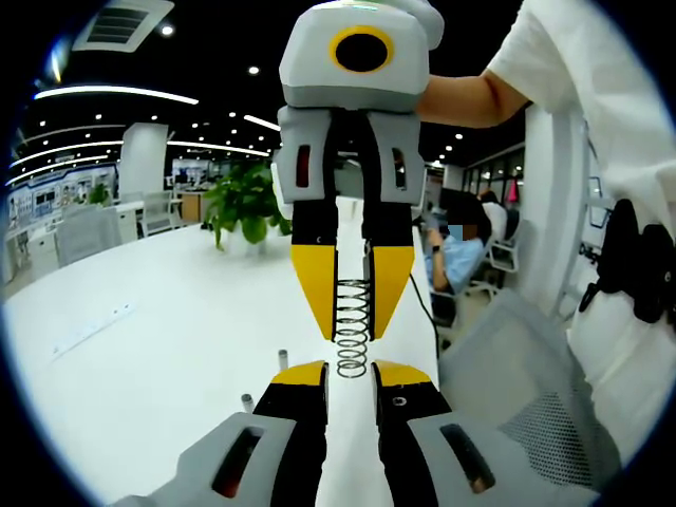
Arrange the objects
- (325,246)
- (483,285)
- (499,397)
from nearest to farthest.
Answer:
(325,246), (499,397), (483,285)

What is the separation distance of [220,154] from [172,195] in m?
3.73

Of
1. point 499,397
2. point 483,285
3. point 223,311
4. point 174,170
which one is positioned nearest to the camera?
point 499,397

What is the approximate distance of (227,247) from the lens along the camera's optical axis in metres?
0.69

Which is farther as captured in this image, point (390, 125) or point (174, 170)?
point (174, 170)

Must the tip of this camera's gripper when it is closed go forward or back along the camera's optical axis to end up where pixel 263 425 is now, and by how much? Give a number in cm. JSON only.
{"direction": "back", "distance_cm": 6.5}

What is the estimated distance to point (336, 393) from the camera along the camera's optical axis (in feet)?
0.84

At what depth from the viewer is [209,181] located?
5197 mm

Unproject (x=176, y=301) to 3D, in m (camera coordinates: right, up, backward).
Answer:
(-0.372, -0.097, -0.383)

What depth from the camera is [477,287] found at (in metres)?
2.33

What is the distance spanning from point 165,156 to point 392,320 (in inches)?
254.65

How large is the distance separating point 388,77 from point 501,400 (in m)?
0.33

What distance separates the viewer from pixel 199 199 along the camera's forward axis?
3562 millimetres

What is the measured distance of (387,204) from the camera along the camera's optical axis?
0.11 m

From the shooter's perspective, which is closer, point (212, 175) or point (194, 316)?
point (194, 316)

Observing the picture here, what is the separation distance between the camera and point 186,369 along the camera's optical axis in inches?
9.21

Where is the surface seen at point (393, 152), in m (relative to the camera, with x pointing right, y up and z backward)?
(0.026, 0.059, -0.114)

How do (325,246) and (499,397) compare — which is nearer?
(325,246)

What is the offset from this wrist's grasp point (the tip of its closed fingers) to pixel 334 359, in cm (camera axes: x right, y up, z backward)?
(-2.2, -10.0, -20.6)

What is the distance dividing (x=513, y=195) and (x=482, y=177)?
106.48 inches

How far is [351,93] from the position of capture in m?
0.10

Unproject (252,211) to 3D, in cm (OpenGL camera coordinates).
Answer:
(-27.3, 13.4, -60.7)

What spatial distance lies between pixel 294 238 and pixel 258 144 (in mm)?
6737

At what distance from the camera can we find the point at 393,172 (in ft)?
0.36

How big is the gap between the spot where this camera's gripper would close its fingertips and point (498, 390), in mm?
234

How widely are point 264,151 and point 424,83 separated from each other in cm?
669.4

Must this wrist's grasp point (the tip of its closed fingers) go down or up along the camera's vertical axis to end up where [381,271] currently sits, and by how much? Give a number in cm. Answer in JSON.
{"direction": "up", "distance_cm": 5.2}
